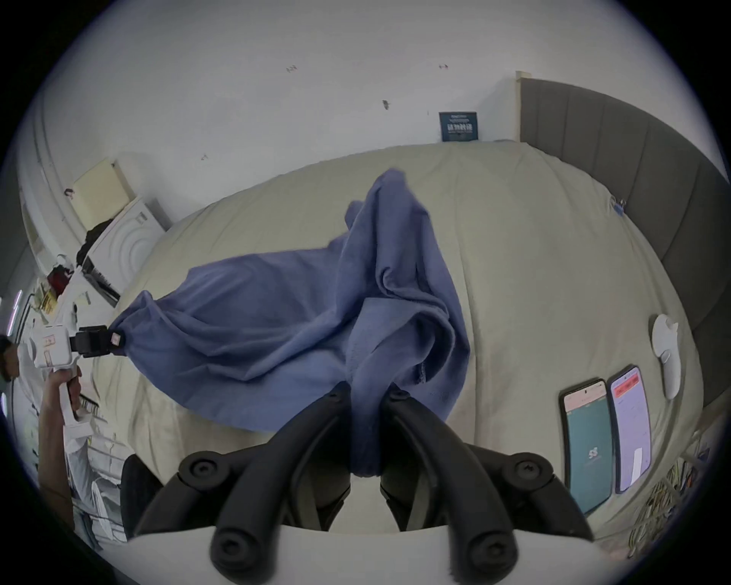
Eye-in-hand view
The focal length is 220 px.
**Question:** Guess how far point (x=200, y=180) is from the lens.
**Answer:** 0.904 m.

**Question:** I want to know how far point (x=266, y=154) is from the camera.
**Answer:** 0.836 m.

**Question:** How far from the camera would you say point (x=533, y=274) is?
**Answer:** 0.244 m.

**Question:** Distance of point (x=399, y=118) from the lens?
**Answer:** 0.717 m.

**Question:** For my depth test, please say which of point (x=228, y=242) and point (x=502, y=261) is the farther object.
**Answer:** Point (x=228, y=242).

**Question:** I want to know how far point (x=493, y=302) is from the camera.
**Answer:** 0.239 m.

